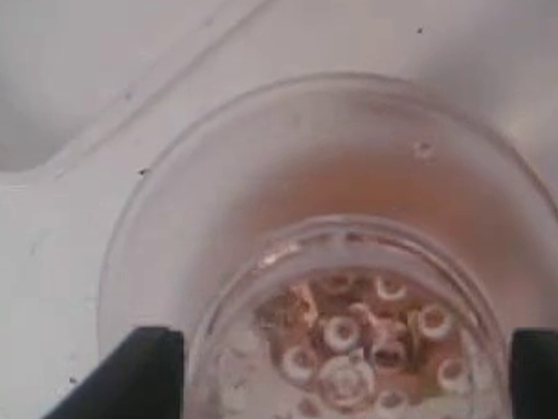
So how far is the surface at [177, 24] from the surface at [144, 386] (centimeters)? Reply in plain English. The estimated distance from the surface at [144, 386] to the surface at [177, 24] is 24cm.
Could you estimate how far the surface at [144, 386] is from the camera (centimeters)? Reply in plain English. The z-distance from the camera to the surface at [144, 386] is 10cm.
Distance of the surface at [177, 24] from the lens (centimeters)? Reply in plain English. The surface at [177, 24] sits 32cm from the camera.
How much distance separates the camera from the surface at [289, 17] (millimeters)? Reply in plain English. Relative to the camera, the surface at [289, 17] sits at a depth of 315mm.
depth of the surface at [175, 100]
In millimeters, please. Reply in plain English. The surface at [175, 100] lies at roughly 326mm from the camera.
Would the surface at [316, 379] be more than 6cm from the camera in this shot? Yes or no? Yes.
